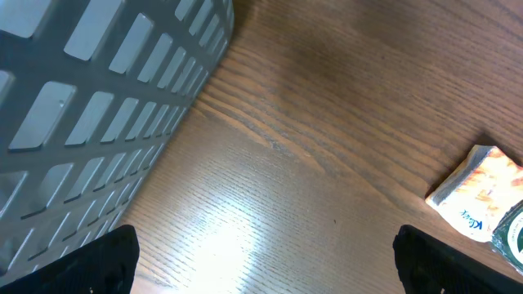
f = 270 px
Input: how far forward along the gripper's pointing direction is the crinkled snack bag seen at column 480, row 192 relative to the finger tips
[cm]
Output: 12.0 cm.
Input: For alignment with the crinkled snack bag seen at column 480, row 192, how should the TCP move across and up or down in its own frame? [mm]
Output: Right 191 mm, down 65 mm.
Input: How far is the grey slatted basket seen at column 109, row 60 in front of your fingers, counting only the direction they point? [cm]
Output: 4.9 cm.
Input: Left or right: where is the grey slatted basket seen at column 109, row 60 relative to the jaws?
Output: Left.
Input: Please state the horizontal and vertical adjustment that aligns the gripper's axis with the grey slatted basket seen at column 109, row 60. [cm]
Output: Left 6.7 cm, up 5.6 cm.
